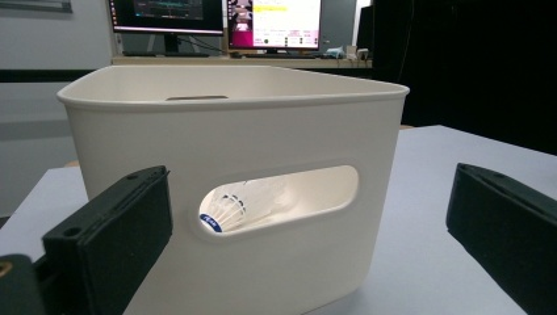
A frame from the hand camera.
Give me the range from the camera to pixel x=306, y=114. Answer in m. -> 0.127 metres, roughly.
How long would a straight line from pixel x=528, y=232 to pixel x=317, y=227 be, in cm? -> It comes to 10.0 centimetres.
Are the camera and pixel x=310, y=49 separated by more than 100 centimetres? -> yes
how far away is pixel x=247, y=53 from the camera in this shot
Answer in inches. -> 70.2 inches or so.
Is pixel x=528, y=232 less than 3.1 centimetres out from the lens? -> no
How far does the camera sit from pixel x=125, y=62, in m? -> About 1.252 metres.
